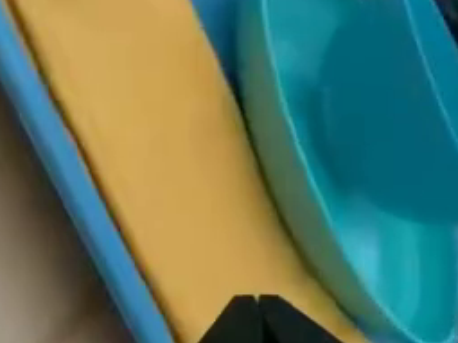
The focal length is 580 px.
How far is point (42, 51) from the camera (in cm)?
17.9
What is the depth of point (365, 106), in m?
0.293
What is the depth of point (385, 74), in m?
0.279
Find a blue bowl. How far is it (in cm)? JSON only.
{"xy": [410, 140], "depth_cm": 28.2}
